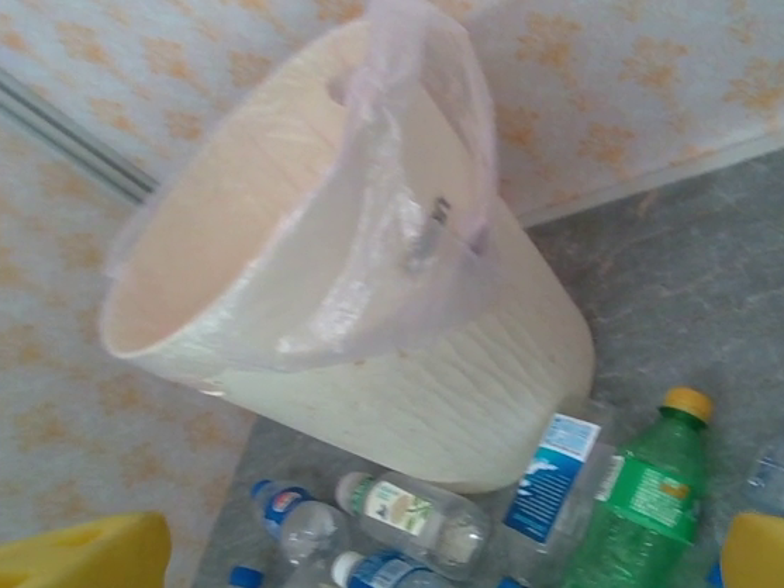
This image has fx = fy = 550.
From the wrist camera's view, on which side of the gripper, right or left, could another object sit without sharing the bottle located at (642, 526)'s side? left
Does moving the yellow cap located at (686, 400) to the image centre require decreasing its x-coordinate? yes
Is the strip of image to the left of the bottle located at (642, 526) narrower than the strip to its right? no
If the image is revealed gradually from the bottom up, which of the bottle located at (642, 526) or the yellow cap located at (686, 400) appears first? the bottle
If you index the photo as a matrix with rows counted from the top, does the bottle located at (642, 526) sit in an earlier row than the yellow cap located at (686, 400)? no
